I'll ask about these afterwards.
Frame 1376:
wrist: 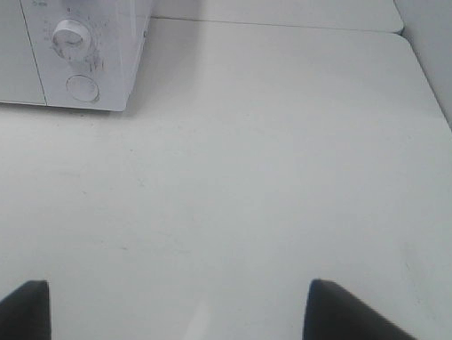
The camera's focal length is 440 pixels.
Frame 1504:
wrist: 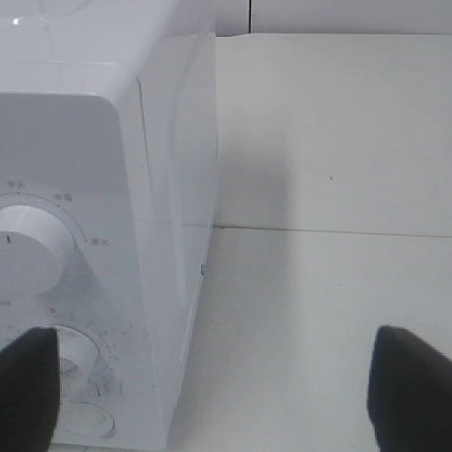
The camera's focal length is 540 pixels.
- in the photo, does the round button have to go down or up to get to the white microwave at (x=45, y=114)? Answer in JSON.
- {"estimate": "up"}
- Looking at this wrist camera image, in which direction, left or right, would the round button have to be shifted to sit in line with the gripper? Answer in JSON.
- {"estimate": "right"}
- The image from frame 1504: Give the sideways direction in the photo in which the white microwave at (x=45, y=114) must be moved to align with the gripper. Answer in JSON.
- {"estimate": "right"}
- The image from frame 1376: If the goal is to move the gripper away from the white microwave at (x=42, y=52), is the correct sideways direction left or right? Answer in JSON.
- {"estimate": "right"}
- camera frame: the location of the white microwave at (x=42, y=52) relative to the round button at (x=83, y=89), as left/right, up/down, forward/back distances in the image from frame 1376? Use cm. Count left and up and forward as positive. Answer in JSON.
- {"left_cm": 3.7, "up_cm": 3.0, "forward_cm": -3.1}
